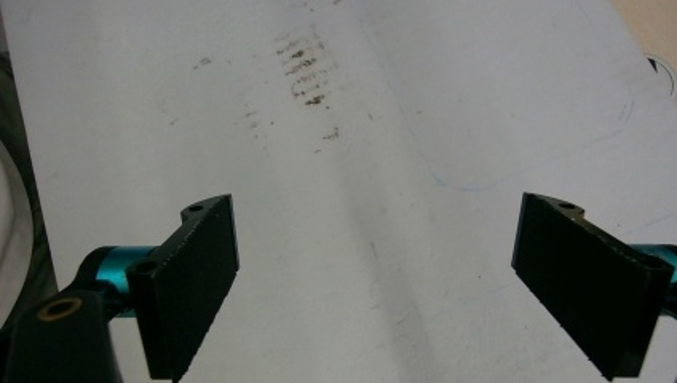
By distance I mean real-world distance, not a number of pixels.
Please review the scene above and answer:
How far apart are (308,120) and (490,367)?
22.7 cm

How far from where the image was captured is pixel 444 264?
10.09 inches

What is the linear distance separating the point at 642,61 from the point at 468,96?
0.14m

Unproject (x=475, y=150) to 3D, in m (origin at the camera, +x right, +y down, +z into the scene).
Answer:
(0.108, -0.032, 0.273)

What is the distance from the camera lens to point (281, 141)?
28.1 centimetres

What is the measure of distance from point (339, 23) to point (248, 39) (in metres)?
0.08

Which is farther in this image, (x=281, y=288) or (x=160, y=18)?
(x=160, y=18)

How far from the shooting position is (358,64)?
29.1cm

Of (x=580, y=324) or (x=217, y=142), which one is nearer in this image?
(x=580, y=324)

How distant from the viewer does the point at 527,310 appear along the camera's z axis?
24.7 centimetres

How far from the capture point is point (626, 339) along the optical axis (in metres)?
0.07

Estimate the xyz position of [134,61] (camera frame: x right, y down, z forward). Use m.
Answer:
(-0.178, -0.113, 0.301)

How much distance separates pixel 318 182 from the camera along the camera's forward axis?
0.27 meters

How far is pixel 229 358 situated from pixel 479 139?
0.25 metres

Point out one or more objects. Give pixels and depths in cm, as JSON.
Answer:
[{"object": "stained sheet", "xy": [360, 160], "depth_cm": 27.5}]

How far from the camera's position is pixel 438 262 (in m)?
0.26

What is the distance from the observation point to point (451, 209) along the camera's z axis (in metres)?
0.26

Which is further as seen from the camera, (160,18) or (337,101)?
(160,18)
